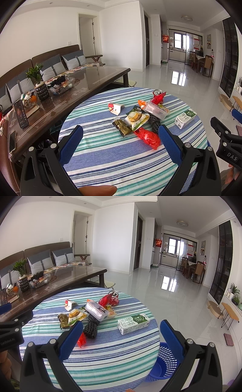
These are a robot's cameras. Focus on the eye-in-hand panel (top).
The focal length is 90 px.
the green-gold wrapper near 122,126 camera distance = 0.329 m
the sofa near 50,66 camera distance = 1.346 m
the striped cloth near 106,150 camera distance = 0.273 m
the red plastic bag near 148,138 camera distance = 0.261 m
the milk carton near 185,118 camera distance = 0.314 m
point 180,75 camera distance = 2.478 m
